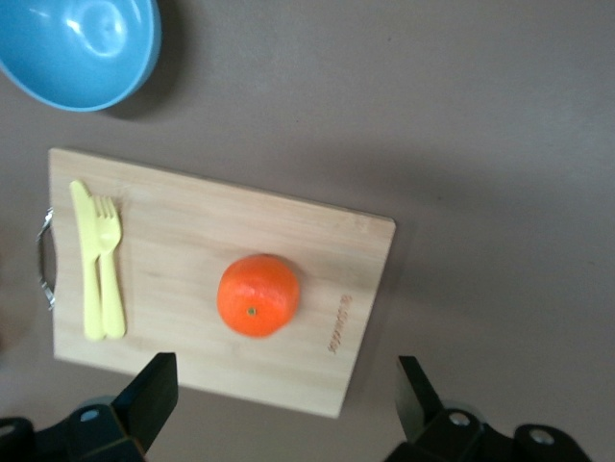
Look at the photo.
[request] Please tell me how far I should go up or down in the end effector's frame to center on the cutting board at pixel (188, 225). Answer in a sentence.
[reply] It's 54 mm up.
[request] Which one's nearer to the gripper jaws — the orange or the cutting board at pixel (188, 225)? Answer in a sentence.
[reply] The orange is the nearer one.
